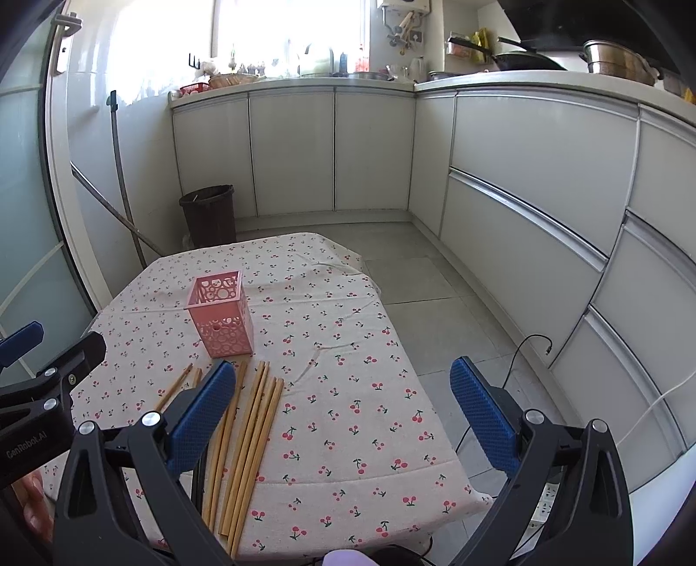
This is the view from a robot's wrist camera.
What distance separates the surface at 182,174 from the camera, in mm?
about 1095 mm

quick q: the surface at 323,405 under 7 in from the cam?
no

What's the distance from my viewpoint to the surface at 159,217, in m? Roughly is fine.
about 0.94 m

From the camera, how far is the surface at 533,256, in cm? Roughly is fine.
about 57 cm

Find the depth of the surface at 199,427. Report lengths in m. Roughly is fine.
about 0.07 m

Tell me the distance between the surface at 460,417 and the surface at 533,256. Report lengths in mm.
about 446 mm

